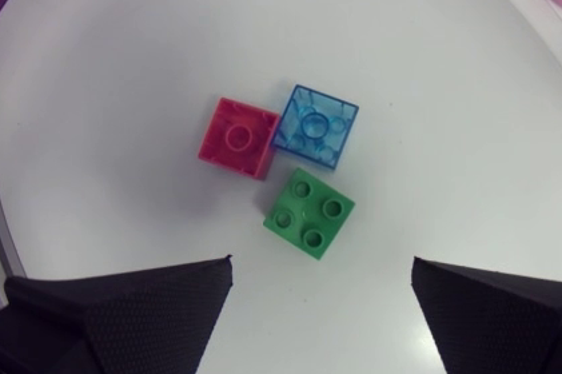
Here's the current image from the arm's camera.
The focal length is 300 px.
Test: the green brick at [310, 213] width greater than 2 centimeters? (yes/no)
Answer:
yes
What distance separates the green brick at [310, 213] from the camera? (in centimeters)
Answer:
13.6
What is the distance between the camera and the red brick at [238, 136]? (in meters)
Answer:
0.139
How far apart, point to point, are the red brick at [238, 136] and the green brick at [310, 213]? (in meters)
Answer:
0.050
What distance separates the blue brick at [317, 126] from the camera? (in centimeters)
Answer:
13.8
